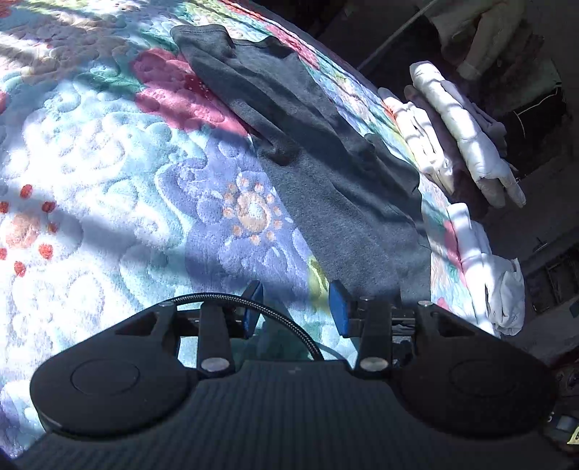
<question>Range to the floral quilt seen at column 108, row 162?
a. 38.2 centimetres
b. 14.4 centimetres
c. 23.4 centimetres
d. 62.2 centimetres</question>
<answer>b. 14.4 centimetres</answer>
<question>So which is further, the crumpled white garment seen at column 503, row 289 or the dark grey sweatshirt seen at column 325, row 159?
a. the crumpled white garment
b. the dark grey sweatshirt</question>
<answer>a. the crumpled white garment</answer>
<question>If I drew a straight line from the crumpled white garment seen at column 503, row 289 to the surface at column 395, row 8, how long would it be?
a. 119.3 centimetres
b. 14.7 centimetres
c. 59.3 centimetres
d. 29.5 centimetres</question>
<answer>a. 119.3 centimetres</answer>
